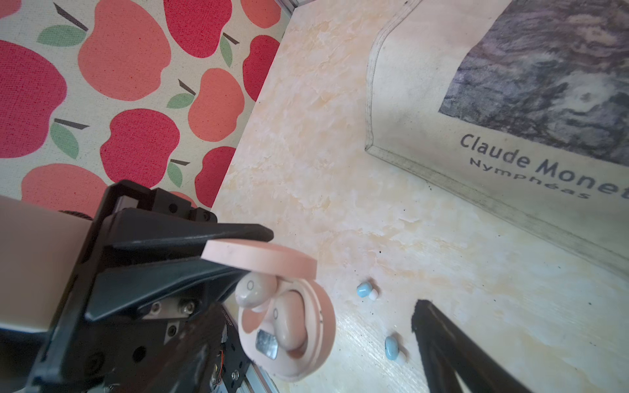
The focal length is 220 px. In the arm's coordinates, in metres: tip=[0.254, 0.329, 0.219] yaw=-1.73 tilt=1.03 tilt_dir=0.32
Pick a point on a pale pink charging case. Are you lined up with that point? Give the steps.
Pale pink charging case: at (316, 341)
Where the gripper would land if it went straight down: (317, 314)
Error right in the picture ≈ 0.000 m
Error up in the picture ≈ -0.009 m
Picture right, in the arm's axes = (cos(yaw), sin(yaw)) = (cos(-1.73), sin(-1.73)) = (-0.159, -0.987)
Picture up, in the arm's axes = (-sin(yaw), cos(yaw)) = (0.987, -0.159)
Move = error right × picture right + error up × picture up = 0.000 × (-0.159, -0.987) + (-0.009) × (0.987, -0.159) = (-0.009, 0.001) m
New position = tip + move = (0.254, 0.329) + (-0.009, 0.001) = (0.245, 0.330) m
Length of the move = √((-0.009)² + 0.001²) = 0.009 m
Lined up (within 0.02 m)? 0.009 < 0.02, so yes
